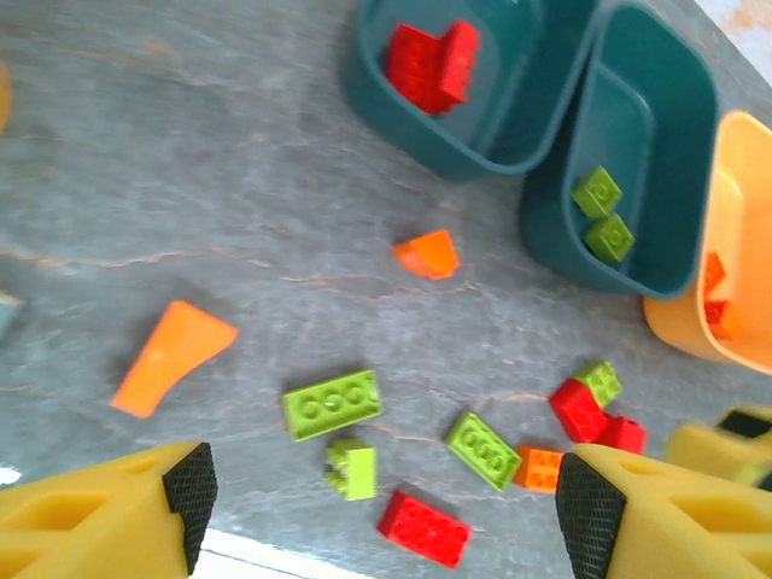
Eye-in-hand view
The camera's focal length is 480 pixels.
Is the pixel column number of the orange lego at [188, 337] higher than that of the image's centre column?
No
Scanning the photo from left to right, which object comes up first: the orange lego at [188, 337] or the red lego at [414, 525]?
The orange lego
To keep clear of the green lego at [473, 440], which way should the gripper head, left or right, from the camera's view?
Left
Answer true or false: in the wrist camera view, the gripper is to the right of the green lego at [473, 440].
False
